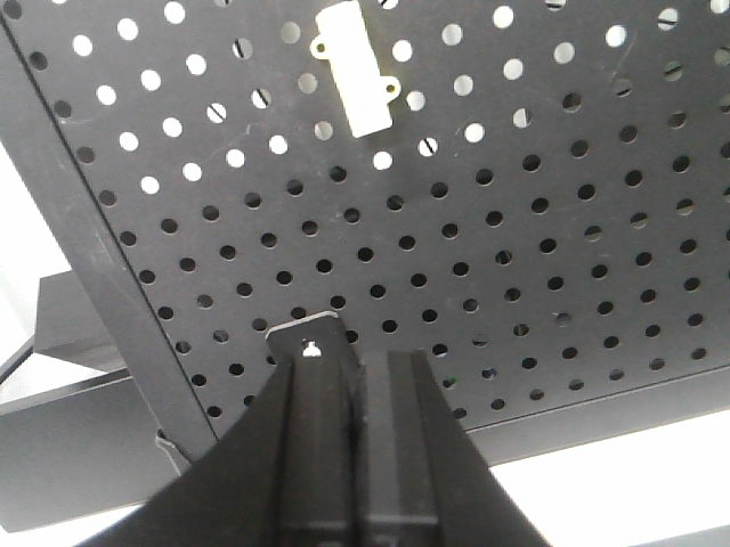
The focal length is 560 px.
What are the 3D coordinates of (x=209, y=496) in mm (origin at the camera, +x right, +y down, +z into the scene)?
(-17, 30, 67)

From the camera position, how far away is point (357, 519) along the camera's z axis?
0.072 meters

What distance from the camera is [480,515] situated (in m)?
0.067

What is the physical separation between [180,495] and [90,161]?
168 mm

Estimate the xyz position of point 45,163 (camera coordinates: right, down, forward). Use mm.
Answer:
(-102, -28, 187)

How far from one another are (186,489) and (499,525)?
0.038 meters

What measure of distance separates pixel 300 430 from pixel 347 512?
0.057ft

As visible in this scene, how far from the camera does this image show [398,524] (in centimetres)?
6.9

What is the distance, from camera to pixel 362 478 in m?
0.078

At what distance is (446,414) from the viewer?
9.2 centimetres

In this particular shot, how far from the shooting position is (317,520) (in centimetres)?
7.0

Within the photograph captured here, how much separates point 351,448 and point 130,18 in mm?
162

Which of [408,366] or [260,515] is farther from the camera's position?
[408,366]

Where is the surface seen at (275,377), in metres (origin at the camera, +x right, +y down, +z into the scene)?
(-0.014, 0.023, 0.100)

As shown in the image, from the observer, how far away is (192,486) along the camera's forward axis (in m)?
0.070

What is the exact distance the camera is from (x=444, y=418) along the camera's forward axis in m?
0.090

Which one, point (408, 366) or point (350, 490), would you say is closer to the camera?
point (350, 490)

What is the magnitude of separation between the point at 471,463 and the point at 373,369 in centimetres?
2.7

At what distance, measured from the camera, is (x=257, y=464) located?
75mm
